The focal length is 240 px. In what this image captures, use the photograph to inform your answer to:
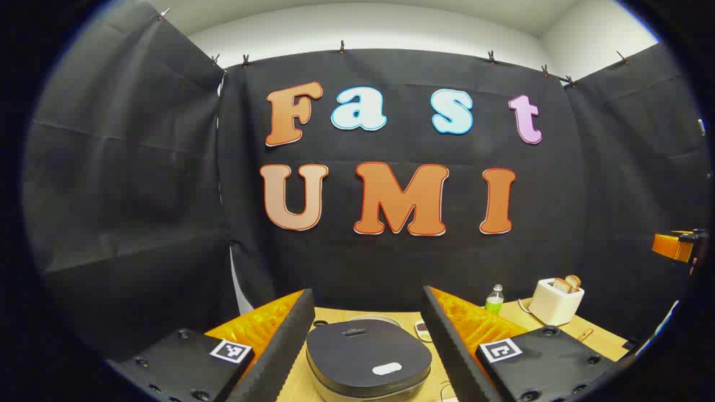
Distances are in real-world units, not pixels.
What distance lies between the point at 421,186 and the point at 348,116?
452 millimetres

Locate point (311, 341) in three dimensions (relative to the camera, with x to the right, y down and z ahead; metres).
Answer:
(-0.098, 0.338, 0.398)

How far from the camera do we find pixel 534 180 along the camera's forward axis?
2.701ft

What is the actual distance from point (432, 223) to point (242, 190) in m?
0.883

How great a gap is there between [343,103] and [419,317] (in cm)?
107.1

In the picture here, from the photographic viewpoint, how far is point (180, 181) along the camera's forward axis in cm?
73.3

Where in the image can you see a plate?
(374,319)

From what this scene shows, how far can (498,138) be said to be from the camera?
845 mm

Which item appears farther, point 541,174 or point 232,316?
point 232,316

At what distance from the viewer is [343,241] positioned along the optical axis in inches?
36.91

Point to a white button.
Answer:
[387, 368]

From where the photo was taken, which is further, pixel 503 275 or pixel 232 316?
pixel 232 316

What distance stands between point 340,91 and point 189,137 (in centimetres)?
72.1

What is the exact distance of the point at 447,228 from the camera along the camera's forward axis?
2.888 ft

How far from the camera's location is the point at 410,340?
0.397 metres

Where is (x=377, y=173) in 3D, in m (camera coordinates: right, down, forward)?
(0.080, -0.122, 0.905)

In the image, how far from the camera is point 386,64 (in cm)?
89.6

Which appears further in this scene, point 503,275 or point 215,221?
point 215,221

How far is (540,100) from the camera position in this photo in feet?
2.631
